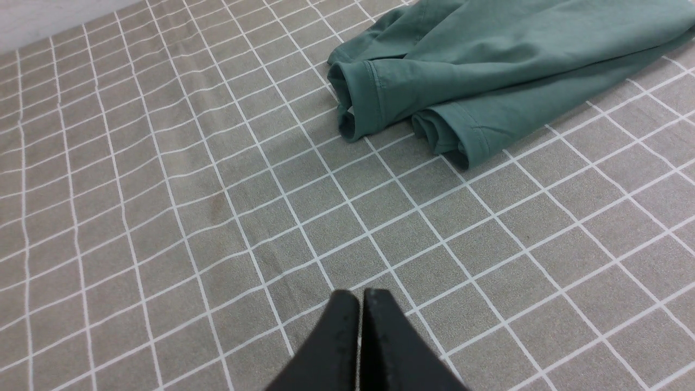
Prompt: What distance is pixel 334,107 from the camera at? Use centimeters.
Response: 50.5 centimeters

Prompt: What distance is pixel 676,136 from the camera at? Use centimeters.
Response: 41.7 centimeters

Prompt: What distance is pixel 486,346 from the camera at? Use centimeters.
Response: 33.5 centimeters

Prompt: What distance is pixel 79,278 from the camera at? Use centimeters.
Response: 42.8 centimeters

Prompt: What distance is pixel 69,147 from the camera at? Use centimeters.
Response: 54.0 centimeters

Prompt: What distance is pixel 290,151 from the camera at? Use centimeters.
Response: 47.8 centimeters

